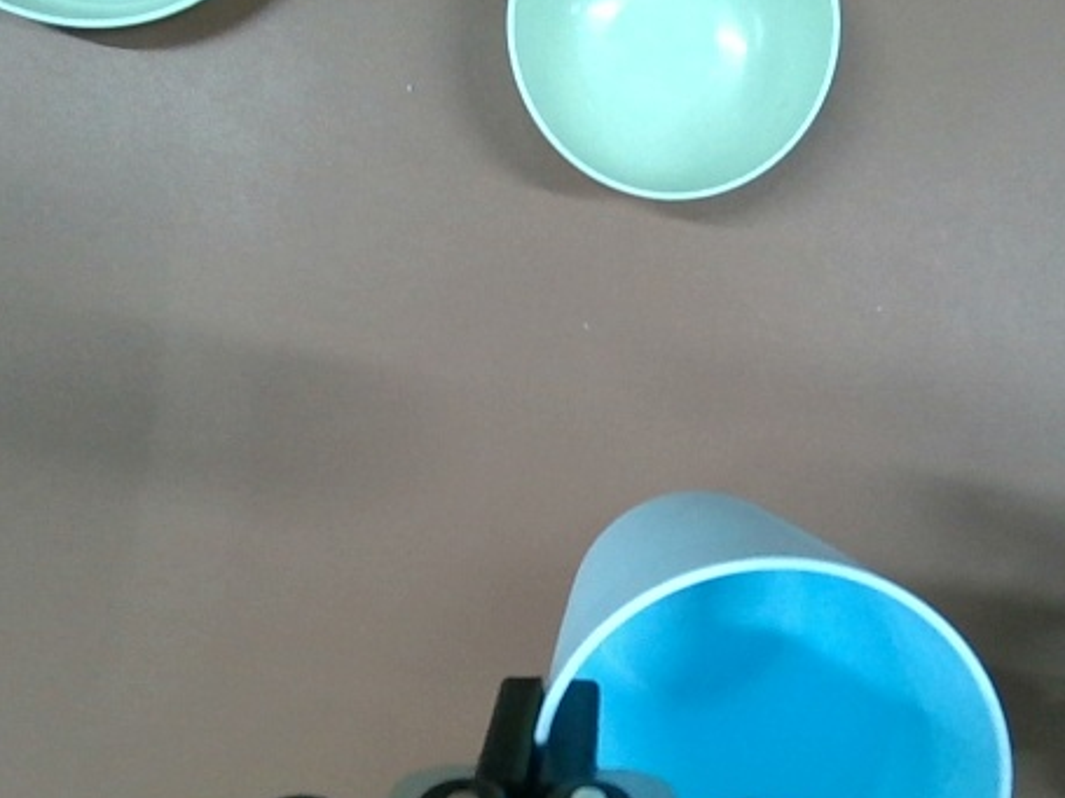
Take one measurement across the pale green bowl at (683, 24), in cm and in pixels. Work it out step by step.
Actual size ≈ 13.4 cm
Edge pixels: (509, 24), (839, 24)
Size in pixels = 839 − 509 = 330 px
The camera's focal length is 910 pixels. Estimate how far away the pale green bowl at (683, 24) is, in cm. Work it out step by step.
Depth = focal length × actual size / size in pixels = 910 × 13.4 / 330 = 37.0 cm
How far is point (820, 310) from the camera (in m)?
0.446
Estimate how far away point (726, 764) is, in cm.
21.0
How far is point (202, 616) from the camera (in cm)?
45.8
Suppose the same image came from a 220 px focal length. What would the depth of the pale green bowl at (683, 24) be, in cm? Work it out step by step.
Depth = focal length × actual size / size in pixels = 220 × 13.4 / 330 = 8.9 cm
